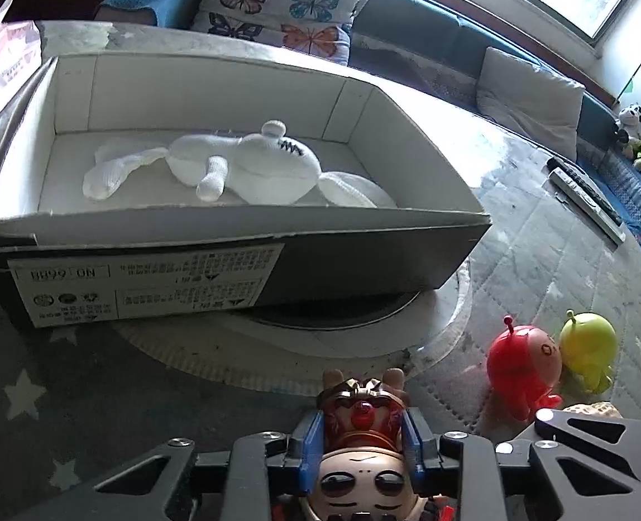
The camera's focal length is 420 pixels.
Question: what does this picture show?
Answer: A gripper holding a small toy figure at a table, facing an open shoebox-style box with a white stuffed toy in it.

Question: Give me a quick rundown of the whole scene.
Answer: A gripper is holding a small figure with a reindeer-like hat and sunglasses over a table with a grey, star-patterned cover. An open box with a white stuffed toy inside sits in front of it, with a red and a green round toy to the right. Behind the table there's a blue sofa with cushions, and a remote lies near the table's far edge.

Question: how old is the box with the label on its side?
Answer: Can't tell from the photo.

Question: Not the pixel distance, the real one: how far is point (199, 354) from point (472, 409)? No need to be exact. Write numbers in words.
Answer: Sixteen centimetres.

